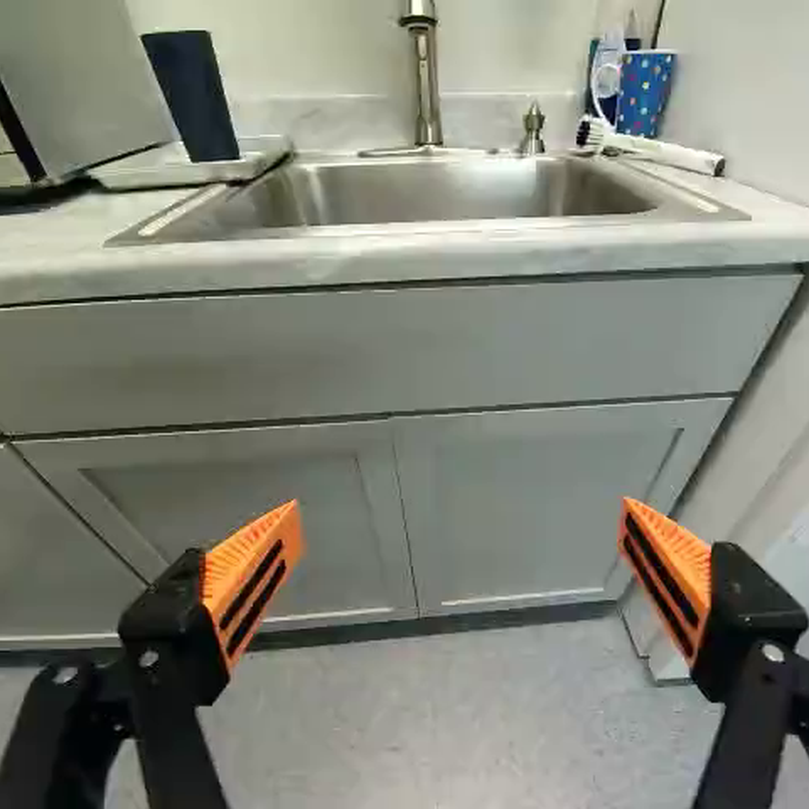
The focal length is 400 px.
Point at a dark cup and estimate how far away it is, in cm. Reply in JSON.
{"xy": [199, 96], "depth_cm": 54.2}
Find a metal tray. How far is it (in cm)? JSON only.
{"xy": [162, 167], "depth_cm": 54.4}
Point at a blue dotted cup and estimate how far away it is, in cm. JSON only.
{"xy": [646, 71], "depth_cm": 63.8}
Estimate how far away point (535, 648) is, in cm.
90.3
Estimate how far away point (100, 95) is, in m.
0.566
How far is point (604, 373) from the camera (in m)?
0.485
